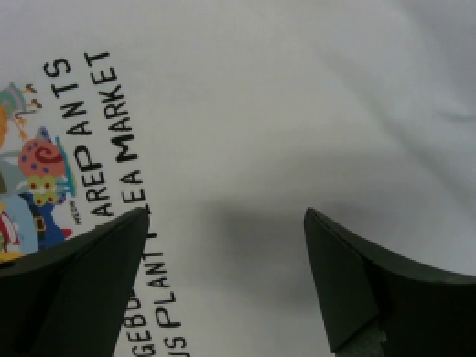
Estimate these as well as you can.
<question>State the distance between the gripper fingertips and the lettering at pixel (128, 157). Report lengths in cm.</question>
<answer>11.2 cm</answer>
